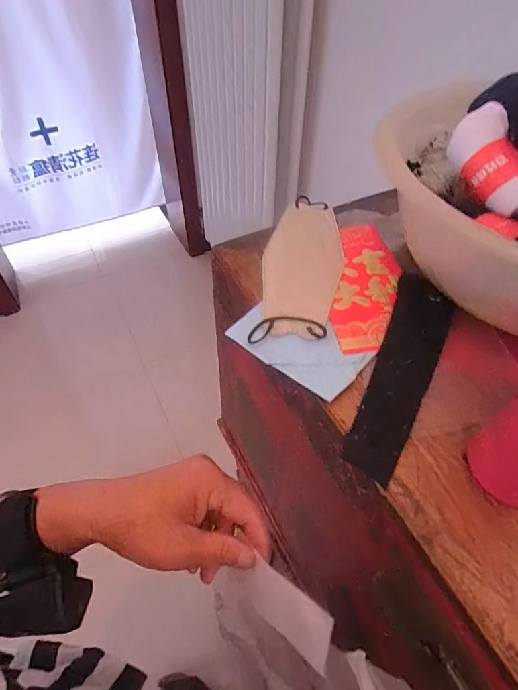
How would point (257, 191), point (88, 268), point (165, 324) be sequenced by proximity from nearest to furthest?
point (257, 191), point (88, 268), point (165, 324)

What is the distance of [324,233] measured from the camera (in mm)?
445

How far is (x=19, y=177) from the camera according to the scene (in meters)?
1.52

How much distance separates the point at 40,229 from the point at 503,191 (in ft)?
6.17

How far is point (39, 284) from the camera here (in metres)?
1.89

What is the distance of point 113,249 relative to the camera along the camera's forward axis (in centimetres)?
195.5

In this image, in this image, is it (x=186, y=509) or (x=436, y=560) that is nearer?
(x=436, y=560)

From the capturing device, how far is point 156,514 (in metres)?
0.27

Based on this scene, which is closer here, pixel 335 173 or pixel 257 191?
pixel 335 173

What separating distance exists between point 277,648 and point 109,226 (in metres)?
1.85

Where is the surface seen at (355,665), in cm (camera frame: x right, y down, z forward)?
(6.0, 20.3, 27.3)

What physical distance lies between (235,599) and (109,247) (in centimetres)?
185.7

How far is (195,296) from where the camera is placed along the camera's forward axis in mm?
2114

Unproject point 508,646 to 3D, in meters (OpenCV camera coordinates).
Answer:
(0.125, 0.151, 0.220)

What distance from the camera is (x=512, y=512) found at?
25.7 cm

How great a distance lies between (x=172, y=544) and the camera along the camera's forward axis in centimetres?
27.0

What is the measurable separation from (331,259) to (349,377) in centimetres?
17.0

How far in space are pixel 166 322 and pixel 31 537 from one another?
6.367 feet

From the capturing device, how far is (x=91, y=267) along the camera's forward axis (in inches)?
77.41

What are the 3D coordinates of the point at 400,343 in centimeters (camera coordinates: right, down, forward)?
(15.3, -0.4, 44.6)

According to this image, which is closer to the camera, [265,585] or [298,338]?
[265,585]

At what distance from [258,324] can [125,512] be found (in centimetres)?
17.3

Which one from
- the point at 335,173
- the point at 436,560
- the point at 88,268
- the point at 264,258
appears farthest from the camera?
the point at 88,268
